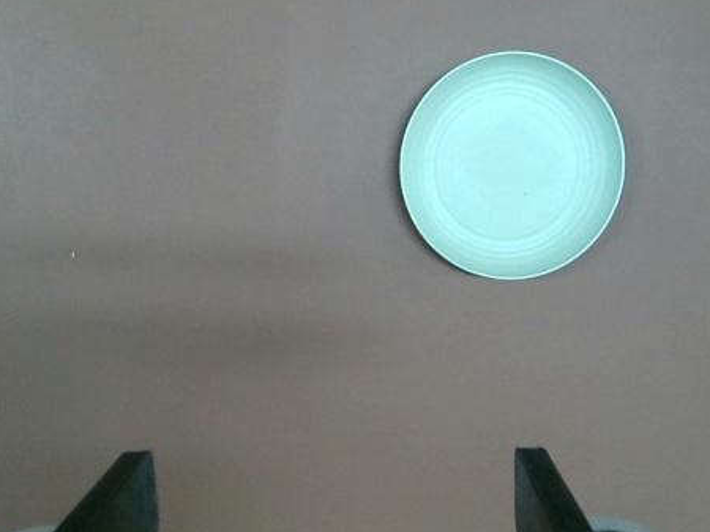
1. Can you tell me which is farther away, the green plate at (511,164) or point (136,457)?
green plate at (511,164)
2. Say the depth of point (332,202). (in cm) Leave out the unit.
62.1
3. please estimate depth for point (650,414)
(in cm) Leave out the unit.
64.5
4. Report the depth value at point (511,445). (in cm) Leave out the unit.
65.5
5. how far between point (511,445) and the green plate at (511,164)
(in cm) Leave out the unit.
29.8
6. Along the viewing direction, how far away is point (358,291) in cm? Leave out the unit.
63.4
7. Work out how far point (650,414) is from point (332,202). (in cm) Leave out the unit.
40.6
